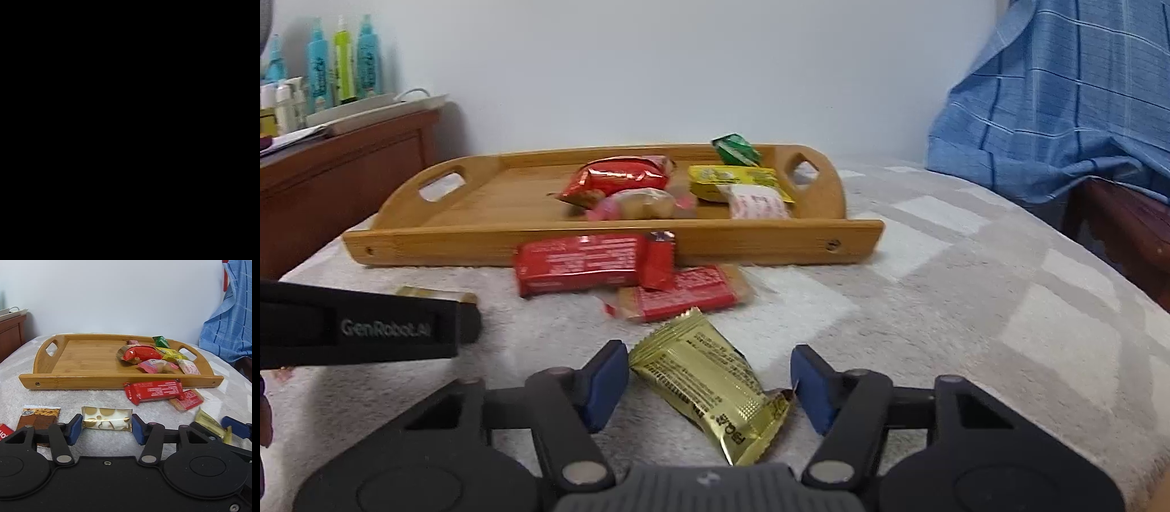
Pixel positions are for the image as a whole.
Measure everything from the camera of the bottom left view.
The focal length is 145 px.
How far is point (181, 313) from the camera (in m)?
0.607
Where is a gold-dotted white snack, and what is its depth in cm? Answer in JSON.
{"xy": [107, 421], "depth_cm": 14.4}
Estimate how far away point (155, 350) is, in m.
0.274
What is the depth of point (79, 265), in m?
0.469
